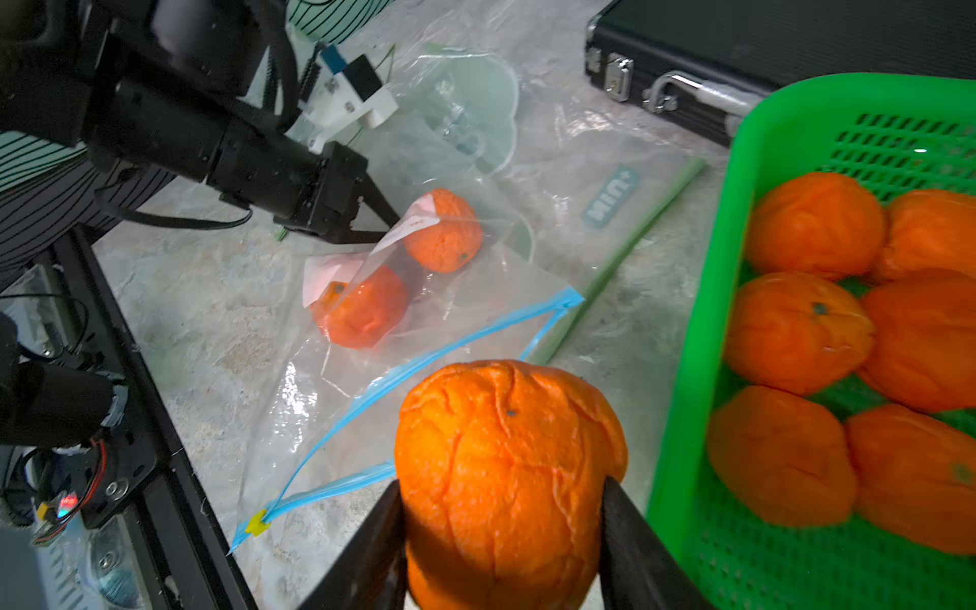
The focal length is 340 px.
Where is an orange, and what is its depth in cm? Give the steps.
Pixel: (507, 476)
Edge pixels: (399, 484), (603, 484)
Apparent span = 603 - 399 = 204 px
Physical span ~ 5.0 cm
Depth = focal length * physical span / apparent span = 340 * 5.0 / 204 = 8.3 cm
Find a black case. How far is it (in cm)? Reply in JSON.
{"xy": [740, 47], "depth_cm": 29.6}
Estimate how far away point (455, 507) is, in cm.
7.7
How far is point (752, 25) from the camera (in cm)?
30.5
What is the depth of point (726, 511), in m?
0.210
